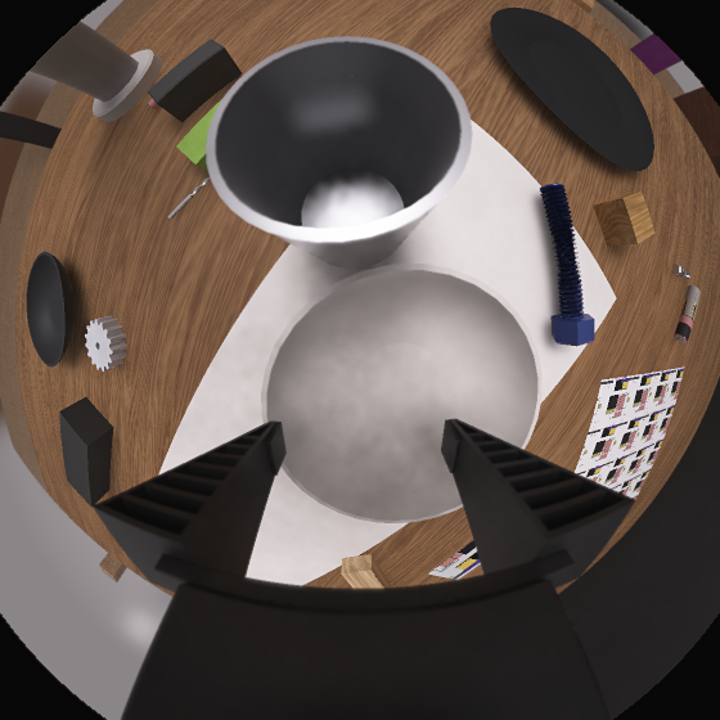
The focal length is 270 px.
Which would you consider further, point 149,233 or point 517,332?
point 149,233

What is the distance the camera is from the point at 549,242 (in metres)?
0.154

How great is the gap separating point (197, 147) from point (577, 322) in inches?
10.94

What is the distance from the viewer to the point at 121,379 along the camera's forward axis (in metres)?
0.191

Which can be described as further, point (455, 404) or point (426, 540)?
point (426, 540)

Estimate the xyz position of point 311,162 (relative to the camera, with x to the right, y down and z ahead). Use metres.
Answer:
(-0.026, -0.106, 0.118)

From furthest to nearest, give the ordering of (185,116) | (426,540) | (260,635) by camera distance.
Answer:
(426,540) > (185,116) > (260,635)

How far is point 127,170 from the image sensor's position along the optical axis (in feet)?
0.452

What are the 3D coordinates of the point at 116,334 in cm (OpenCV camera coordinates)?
(-21.2, -2.2, 17.1)

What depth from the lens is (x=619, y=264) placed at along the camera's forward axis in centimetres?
15.3

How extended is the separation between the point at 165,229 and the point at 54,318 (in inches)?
8.34

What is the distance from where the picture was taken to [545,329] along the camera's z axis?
6.75 inches

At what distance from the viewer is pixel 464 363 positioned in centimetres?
17.1

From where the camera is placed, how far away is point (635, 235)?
113 mm

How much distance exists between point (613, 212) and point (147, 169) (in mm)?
378

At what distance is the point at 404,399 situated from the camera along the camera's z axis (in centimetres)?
18.3

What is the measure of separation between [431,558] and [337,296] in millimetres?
291
